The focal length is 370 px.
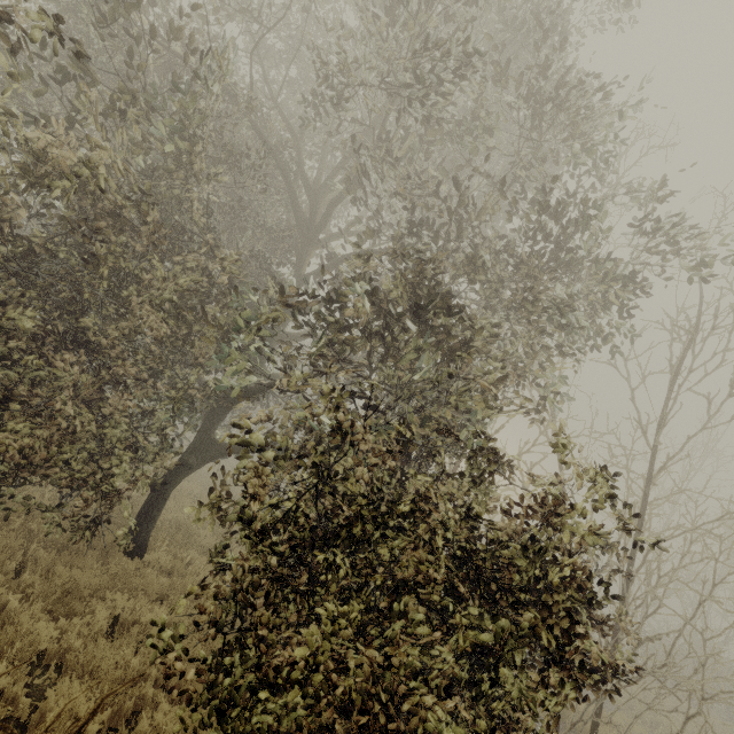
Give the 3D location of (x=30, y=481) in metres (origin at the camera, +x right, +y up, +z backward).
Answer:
(-5.30, -1.80, -5.77)

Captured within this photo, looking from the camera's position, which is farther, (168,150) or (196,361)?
(196,361)

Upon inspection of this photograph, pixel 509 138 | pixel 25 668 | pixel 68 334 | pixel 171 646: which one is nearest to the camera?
pixel 171 646

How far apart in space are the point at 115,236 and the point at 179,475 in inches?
198

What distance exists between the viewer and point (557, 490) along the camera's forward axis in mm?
2512

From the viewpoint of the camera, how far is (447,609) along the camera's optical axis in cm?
291

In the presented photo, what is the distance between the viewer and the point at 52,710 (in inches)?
147

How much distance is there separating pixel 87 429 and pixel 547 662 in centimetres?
613

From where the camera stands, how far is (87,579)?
18.1ft

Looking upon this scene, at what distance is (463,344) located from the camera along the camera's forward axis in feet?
15.8

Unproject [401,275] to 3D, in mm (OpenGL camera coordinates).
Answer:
(490, 1277, -5141)

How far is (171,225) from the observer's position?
6.43 meters

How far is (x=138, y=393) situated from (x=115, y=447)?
1.04 meters

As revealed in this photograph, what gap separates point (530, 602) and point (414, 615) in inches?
56.6

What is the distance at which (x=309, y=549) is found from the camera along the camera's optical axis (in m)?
2.78

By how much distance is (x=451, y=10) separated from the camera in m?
10.4

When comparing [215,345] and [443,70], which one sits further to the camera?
[215,345]

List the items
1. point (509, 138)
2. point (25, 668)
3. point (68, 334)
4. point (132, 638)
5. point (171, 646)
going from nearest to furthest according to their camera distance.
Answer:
point (171, 646) < point (25, 668) < point (132, 638) < point (68, 334) < point (509, 138)

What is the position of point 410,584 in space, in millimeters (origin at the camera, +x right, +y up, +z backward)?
(326, -1646, -2779)

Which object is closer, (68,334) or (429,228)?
(68,334)

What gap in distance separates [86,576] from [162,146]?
259 inches

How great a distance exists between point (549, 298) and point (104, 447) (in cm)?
770

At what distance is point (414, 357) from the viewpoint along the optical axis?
16.1 feet
